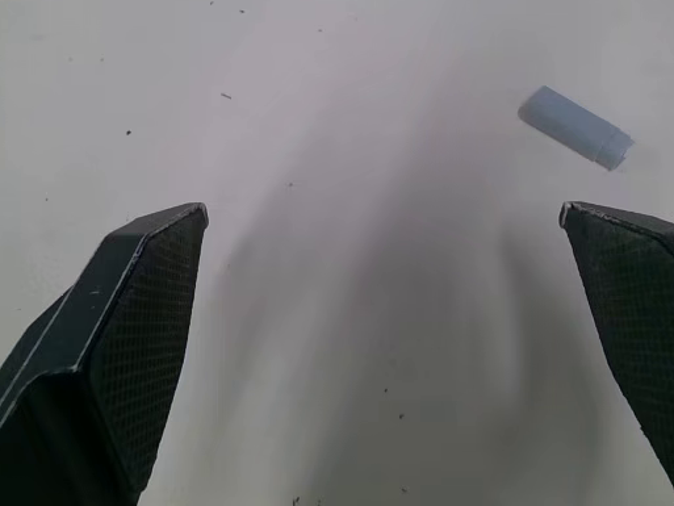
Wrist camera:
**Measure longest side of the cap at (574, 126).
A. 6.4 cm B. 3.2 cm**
B

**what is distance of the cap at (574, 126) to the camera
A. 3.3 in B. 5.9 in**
B

